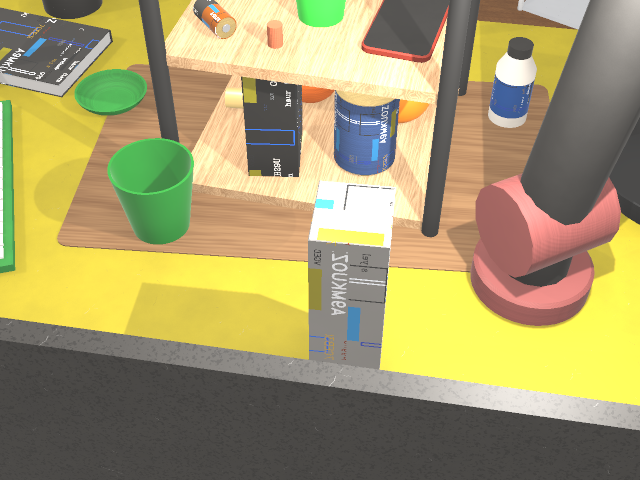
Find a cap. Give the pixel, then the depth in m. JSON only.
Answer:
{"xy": [275, 34], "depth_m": 0.889}

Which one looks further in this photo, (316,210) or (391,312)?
(391,312)

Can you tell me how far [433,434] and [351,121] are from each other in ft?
1.454

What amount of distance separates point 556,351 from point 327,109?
1.438 ft

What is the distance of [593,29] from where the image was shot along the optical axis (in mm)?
653

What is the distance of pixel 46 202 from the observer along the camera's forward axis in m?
1.017

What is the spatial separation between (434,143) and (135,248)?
0.349 m

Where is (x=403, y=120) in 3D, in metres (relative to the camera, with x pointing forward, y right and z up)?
(1.071, 0.103, 0.148)

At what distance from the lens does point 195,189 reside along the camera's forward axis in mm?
1024

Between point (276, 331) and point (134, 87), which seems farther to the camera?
point (134, 87)

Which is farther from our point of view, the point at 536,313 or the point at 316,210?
the point at 536,313

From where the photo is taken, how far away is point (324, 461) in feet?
2.221

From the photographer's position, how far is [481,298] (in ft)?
2.964

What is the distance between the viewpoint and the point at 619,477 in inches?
24.55

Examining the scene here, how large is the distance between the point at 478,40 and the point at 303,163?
1.253ft

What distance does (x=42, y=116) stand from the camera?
3.707 feet

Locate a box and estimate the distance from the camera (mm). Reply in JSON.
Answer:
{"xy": [349, 272], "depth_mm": 703}

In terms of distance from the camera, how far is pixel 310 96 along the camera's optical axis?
109.3cm

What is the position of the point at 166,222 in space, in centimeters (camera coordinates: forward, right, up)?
(93.8, -16.6, 1.9)
